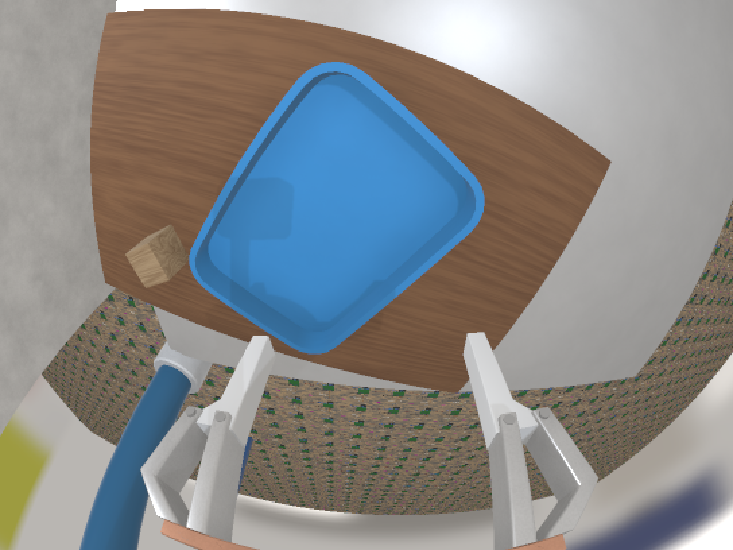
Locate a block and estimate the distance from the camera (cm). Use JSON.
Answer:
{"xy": [158, 256], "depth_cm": 25.7}

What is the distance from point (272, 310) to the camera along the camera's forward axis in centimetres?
32.9

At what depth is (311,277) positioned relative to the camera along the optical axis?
1.001 feet

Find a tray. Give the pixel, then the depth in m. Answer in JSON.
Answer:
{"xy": [333, 210], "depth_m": 0.265}

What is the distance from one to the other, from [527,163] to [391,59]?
0.148 m

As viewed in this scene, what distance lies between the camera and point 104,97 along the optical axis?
20.0cm

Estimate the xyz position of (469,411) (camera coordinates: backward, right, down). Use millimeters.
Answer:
(-1664, 625, 847)

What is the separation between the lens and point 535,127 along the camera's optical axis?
21.3 centimetres

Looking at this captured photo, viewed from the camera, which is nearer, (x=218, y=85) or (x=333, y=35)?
(x=333, y=35)

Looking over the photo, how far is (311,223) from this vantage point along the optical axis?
0.272 metres

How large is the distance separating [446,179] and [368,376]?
0.275m

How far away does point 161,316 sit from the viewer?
0.364 metres

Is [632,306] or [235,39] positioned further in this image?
[632,306]

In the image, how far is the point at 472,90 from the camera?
203mm

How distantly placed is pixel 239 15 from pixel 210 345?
0.399 metres

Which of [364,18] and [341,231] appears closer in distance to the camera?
[364,18]

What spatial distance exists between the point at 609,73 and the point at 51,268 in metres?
0.824

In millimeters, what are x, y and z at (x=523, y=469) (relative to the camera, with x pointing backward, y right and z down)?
(-75, 50, 64)

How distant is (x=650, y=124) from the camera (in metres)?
0.189
